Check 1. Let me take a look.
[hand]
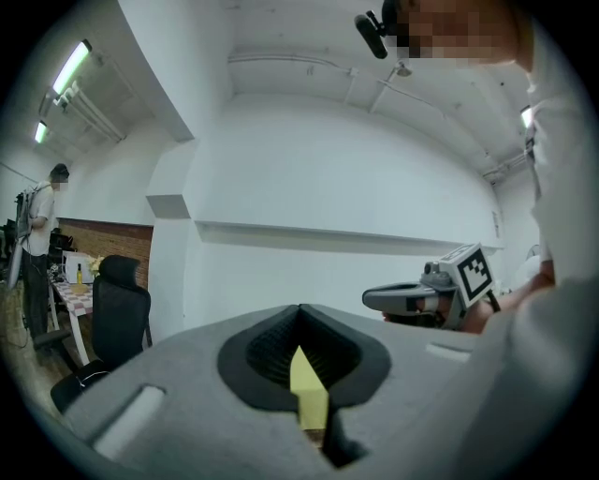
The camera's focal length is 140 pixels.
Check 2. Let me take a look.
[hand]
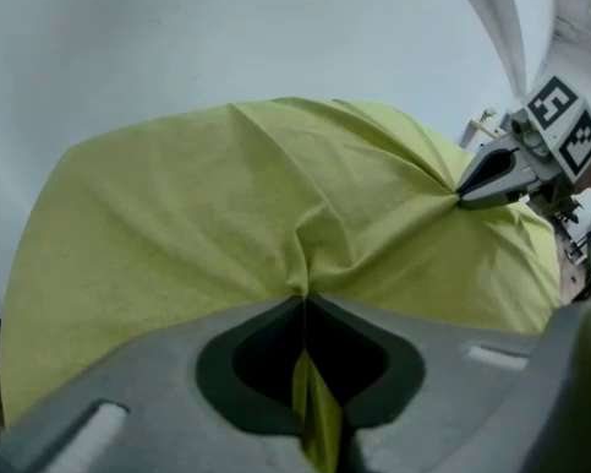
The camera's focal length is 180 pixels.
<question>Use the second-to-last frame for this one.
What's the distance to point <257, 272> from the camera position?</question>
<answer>43.3 in</answer>
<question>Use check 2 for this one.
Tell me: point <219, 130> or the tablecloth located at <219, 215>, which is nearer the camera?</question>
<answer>The tablecloth located at <219, 215></answer>
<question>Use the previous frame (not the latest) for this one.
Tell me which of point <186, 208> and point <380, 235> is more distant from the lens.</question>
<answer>Point <380, 235></answer>
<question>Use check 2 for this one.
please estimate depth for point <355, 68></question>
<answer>15.1 in</answer>
